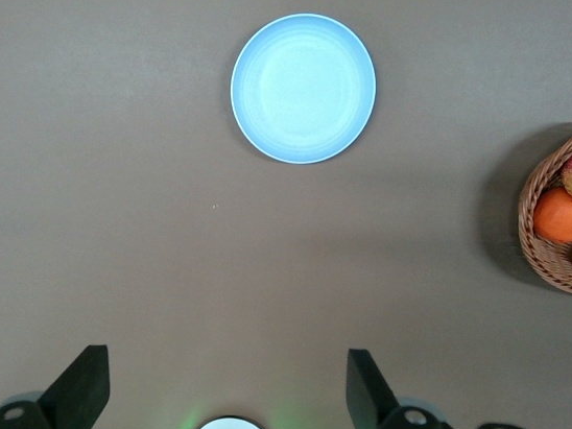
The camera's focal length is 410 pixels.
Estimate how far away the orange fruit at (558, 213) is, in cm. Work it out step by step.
Actual size ≈ 7.6 cm
Opposite edges: (558, 187), (558, 242)
Apparent size = 242 - 187 = 55 px
Depth = focal length × actual size / apparent size = 410 × 7.6 / 55 = 56.7 cm
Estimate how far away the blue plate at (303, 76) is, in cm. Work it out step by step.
Actual size ≈ 19.9 cm
Opposite edges: (250, 141), (356, 35)
Apparent size = √((356 - 250)² + (141 - 35)²) = 150 px
Depth = focal length × actual size / apparent size = 410 × 19.9 / 150 = 54.4 cm
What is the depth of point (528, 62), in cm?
55.2
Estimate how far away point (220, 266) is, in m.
0.655
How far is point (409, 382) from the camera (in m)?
0.690
